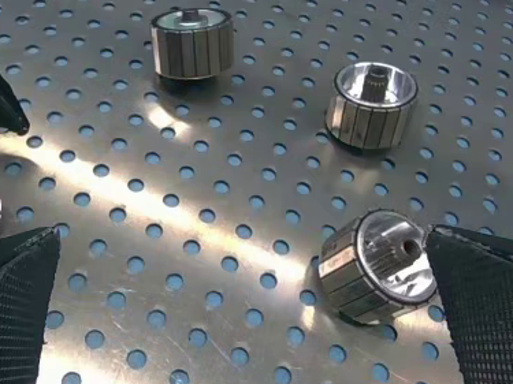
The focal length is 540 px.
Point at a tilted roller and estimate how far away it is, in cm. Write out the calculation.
Position in the image: (376, 263)
Edge pixels: (360, 217), (387, 322)
Size in the image = √((387 − 360)² + (322 − 217)²) = 108 px
Actual size ≈ 3.9 cm
Depth = focal length × actual size ÷ size in the image = 540 × 3.9 ÷ 108 = 19.5 cm
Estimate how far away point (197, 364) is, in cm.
18.6
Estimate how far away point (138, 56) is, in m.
0.272
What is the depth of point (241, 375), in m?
0.186
